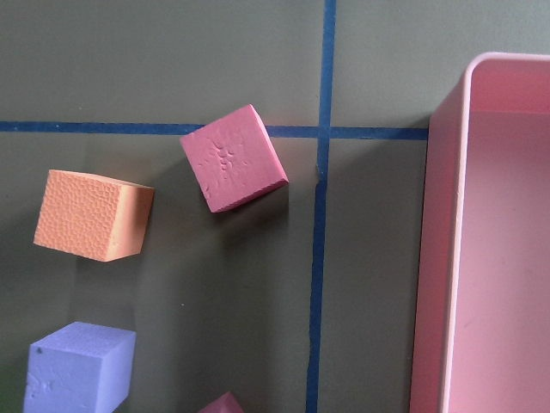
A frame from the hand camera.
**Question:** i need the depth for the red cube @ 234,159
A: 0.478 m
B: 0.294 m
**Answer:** B: 0.294 m

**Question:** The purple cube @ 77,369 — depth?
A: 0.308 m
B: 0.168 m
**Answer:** A: 0.308 m

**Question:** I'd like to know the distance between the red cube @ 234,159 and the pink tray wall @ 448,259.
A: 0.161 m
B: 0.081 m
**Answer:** A: 0.161 m

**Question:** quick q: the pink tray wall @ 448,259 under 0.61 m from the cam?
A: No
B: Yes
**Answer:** B: Yes

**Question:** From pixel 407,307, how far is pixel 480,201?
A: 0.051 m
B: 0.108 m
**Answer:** B: 0.108 m

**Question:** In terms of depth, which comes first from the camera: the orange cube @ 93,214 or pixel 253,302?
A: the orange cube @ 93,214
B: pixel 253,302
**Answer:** A: the orange cube @ 93,214

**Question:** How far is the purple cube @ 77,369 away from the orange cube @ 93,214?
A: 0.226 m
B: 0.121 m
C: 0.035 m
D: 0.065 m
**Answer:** B: 0.121 m

